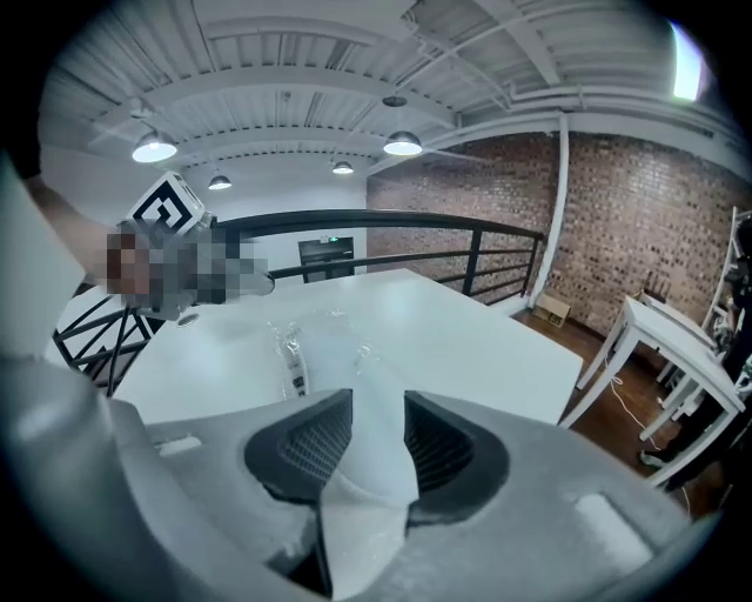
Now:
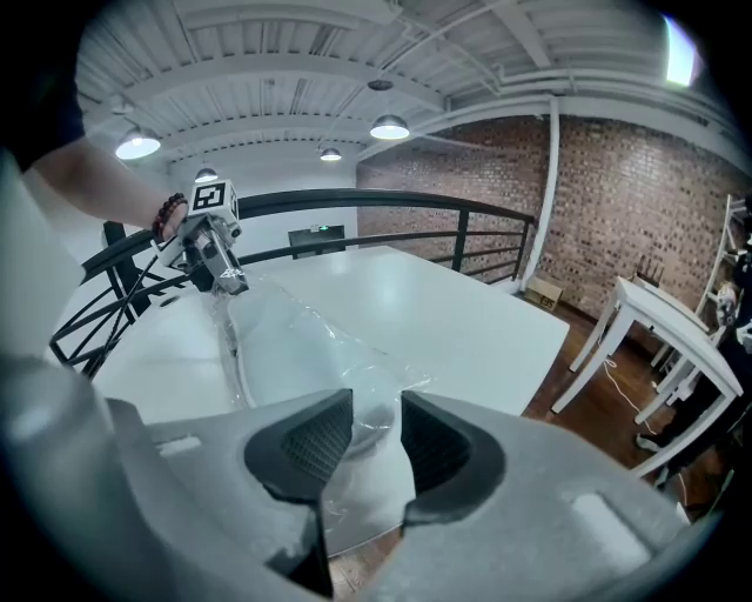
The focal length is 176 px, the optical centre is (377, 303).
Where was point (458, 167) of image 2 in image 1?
[469, 183]
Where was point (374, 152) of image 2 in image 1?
[385, 166]
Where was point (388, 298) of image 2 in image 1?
[421, 333]
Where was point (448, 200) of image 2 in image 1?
[459, 220]
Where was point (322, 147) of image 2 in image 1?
[335, 160]
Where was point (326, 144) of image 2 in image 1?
[338, 157]
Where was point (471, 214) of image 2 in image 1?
[482, 233]
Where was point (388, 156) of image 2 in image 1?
[399, 171]
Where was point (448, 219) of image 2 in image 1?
[457, 234]
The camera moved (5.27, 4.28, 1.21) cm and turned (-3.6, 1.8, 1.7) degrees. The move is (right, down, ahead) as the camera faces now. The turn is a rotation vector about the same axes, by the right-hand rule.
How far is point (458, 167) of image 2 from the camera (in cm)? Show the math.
Same point in image 1: (469, 183)
Lens distortion: too large to triangulate
Depth by eye: about 236.2 cm
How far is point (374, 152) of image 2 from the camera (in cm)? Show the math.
Same point in image 1: (385, 166)
Lens distortion: too large to triangulate
Depth by eye: about 390.3 cm
